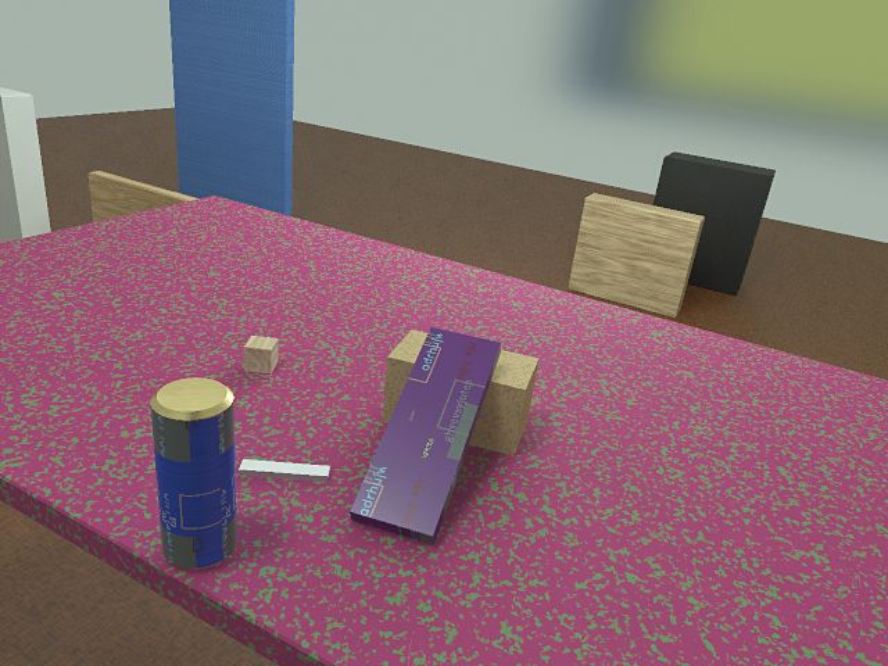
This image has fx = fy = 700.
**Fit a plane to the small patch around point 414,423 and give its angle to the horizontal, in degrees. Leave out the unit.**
26

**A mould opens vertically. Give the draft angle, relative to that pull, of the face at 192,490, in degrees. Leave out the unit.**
0

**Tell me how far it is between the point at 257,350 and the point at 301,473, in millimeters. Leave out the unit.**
201

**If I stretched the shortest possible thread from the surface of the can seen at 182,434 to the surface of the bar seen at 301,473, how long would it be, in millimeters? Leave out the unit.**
65

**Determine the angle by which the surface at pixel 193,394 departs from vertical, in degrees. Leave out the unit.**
90

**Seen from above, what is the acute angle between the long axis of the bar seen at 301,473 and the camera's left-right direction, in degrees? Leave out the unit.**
1

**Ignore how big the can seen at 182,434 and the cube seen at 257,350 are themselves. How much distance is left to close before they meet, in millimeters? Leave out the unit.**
248

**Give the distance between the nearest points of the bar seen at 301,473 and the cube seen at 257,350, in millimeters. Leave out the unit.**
168

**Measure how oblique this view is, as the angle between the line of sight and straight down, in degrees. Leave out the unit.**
65

